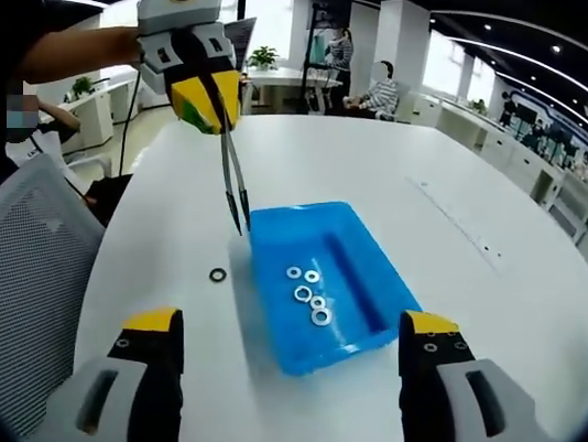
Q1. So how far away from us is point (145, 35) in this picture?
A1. 12.0 cm

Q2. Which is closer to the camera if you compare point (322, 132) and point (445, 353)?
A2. point (445, 353)

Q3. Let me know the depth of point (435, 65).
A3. 336.8 cm

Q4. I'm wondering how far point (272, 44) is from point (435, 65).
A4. 336.1 cm

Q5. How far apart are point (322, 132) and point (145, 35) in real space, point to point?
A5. 55.4 cm

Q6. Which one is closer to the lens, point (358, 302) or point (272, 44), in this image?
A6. point (358, 302)

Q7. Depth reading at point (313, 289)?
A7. 23.6 cm

